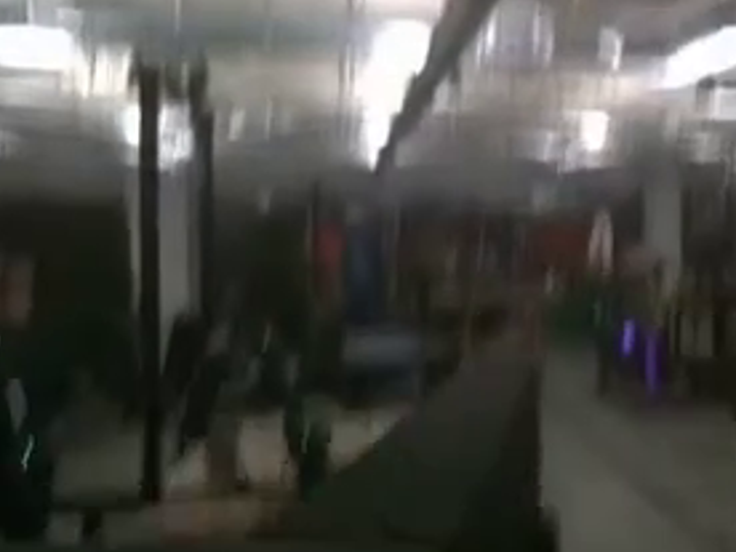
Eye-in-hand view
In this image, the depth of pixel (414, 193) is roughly 180 in.
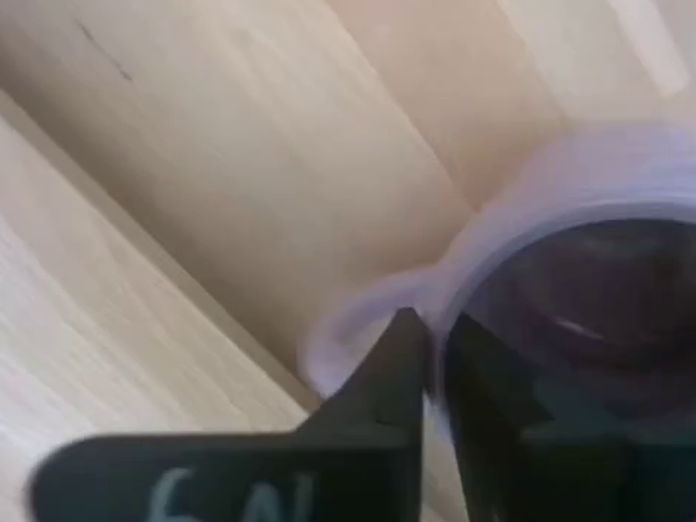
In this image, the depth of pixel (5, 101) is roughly 6 in.
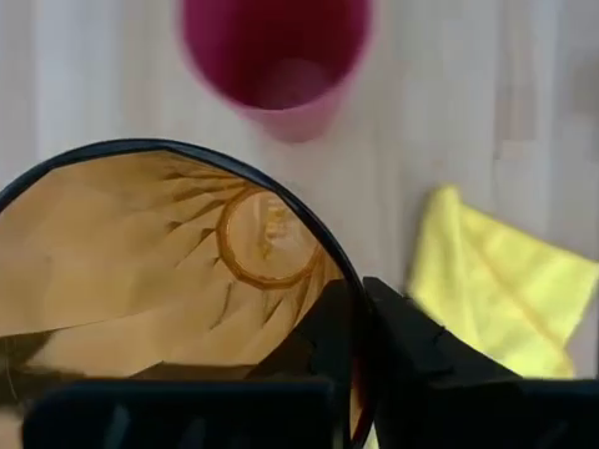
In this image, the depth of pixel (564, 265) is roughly 13 in.
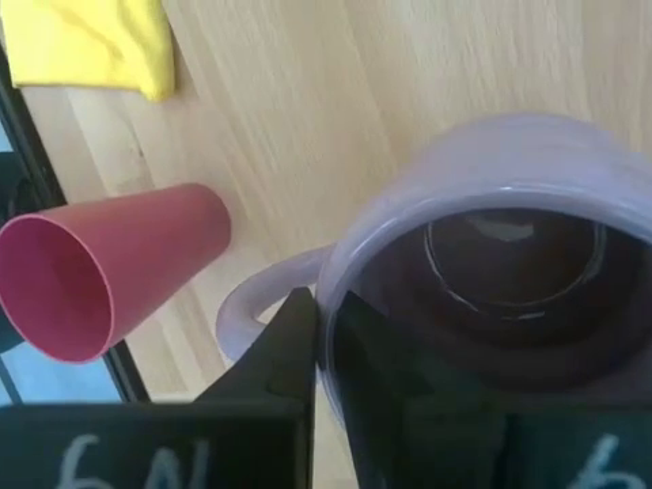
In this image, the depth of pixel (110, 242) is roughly 7 in.
